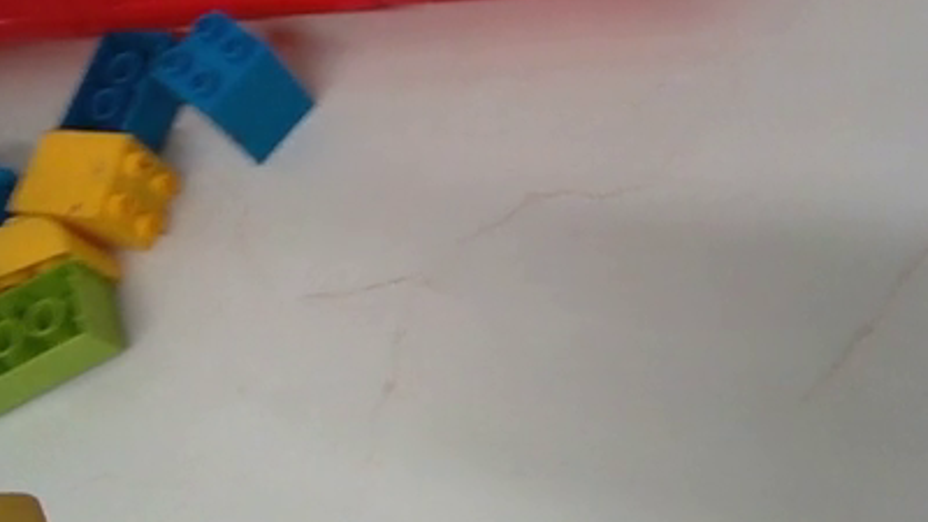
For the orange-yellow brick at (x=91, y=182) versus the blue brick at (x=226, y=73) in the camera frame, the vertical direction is down.
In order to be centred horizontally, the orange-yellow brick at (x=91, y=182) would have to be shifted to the right.
